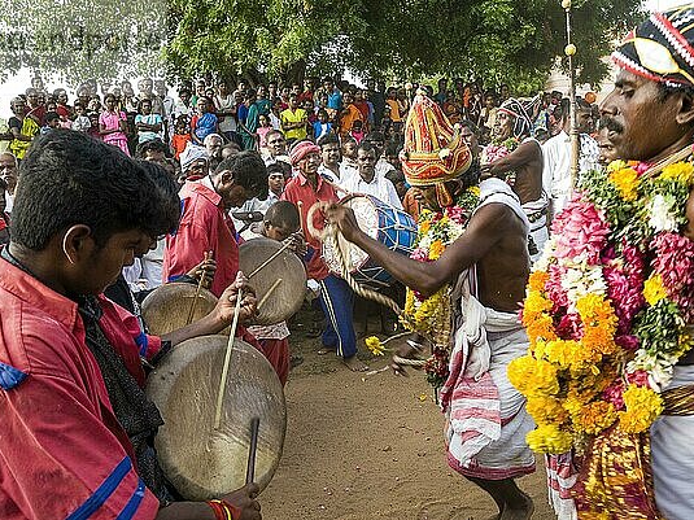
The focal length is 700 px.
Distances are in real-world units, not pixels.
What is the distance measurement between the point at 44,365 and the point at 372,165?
737 centimetres

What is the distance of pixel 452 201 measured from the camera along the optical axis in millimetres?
3707

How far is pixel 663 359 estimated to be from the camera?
6.92ft

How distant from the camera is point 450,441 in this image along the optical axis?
140 inches

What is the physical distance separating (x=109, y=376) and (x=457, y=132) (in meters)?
2.32

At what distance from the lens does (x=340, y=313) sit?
24.4 ft

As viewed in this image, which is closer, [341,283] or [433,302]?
[433,302]

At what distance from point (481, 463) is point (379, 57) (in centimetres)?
1678

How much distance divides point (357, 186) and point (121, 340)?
260 inches

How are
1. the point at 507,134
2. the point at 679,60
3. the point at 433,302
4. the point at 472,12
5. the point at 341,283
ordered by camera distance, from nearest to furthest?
the point at 679,60
the point at 433,302
the point at 341,283
the point at 507,134
the point at 472,12

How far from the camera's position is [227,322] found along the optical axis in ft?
9.14

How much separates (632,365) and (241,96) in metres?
15.0

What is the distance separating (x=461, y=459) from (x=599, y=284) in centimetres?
155

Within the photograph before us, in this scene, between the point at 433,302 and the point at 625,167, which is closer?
the point at 625,167

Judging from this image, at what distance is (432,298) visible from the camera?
11.6 feet

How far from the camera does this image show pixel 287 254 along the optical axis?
4.91m

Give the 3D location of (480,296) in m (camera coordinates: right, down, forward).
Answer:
(0.67, 0.18, 3.49)

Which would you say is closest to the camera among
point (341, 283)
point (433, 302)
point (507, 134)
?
point (433, 302)

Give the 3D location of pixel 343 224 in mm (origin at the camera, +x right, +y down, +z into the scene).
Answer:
(-18, -166, 3312)

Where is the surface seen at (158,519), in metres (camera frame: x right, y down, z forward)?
(-0.45, 0.63, 1.70)

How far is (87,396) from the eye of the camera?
1.62 m

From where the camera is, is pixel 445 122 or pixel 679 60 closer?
pixel 679 60

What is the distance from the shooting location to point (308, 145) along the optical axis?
297 inches
